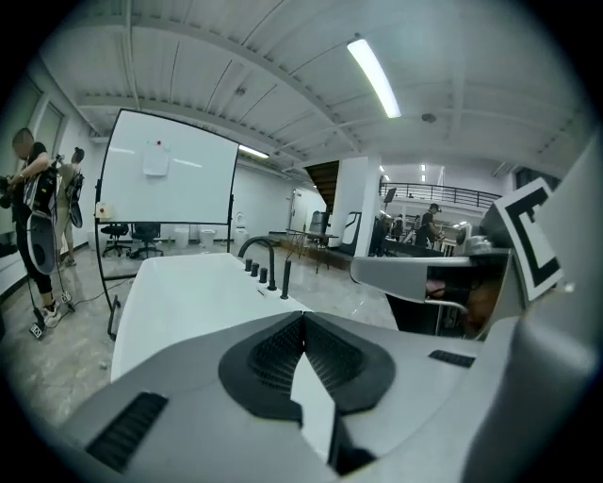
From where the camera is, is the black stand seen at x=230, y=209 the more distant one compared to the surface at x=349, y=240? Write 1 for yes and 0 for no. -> 0
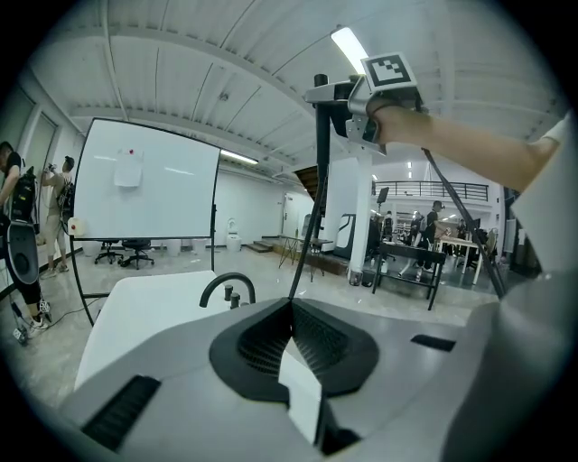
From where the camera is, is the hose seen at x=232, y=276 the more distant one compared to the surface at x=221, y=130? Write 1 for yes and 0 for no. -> 0
